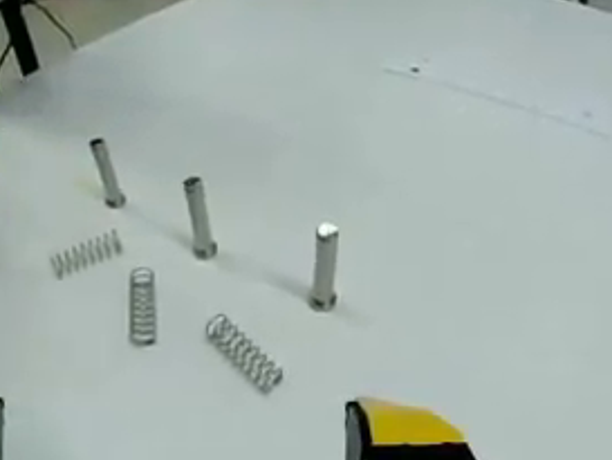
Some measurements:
Pixel (525, 362): less than 0.5 metres from camera? Return a boolean.
true

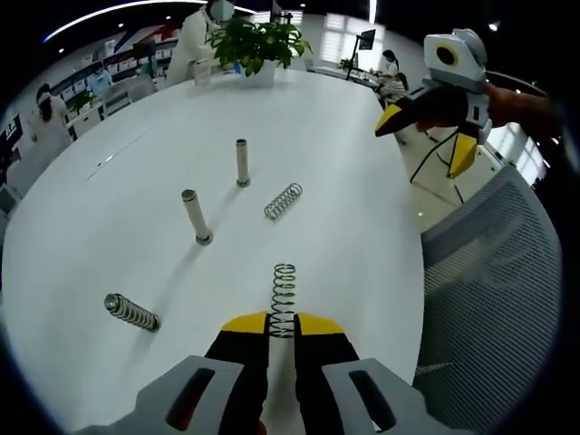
Pixel (317, 122): less than 0.93 metres from camera? Return a boolean.
true

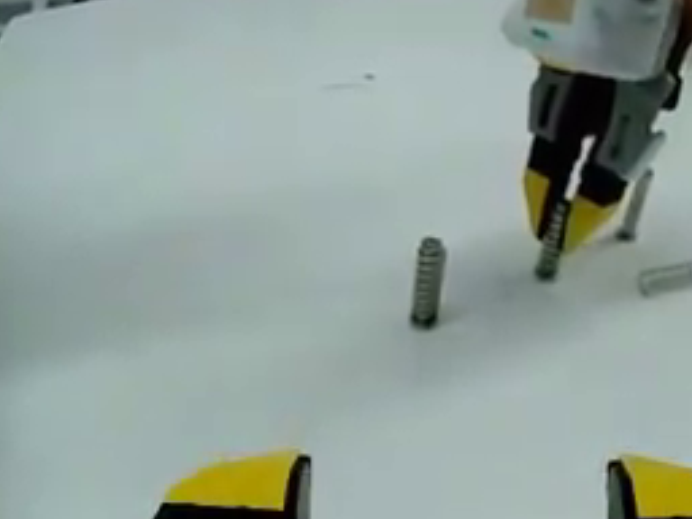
Pixel (150, 277): less than 0.8 metres from camera? Return a boolean.
true

